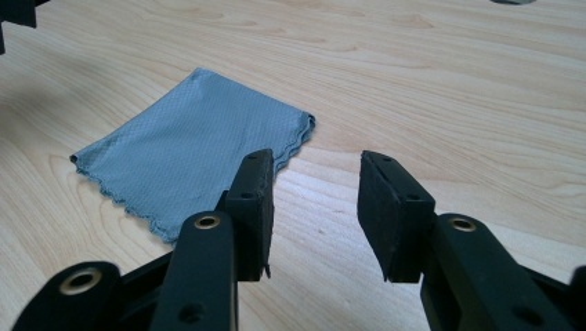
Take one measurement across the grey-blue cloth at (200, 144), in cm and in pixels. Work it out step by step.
True span: about 12.5 cm
Opposite edges: (118, 202), (269, 98)
Apparent span = sqrt((269 - 118)^2 + (202 - 98)^2) = 183 px
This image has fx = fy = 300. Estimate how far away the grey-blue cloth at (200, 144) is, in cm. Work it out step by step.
Depth = focal length * true span / apparent span = 300 * 12.5 / 183 = 20.5 cm
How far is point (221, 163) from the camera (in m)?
0.200
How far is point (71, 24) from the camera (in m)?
0.375
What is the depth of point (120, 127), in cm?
22.4
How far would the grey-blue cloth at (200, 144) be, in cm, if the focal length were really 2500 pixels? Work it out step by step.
Depth = focal length * true span / apparent span = 2500 * 12.5 / 183 = 170.8 cm
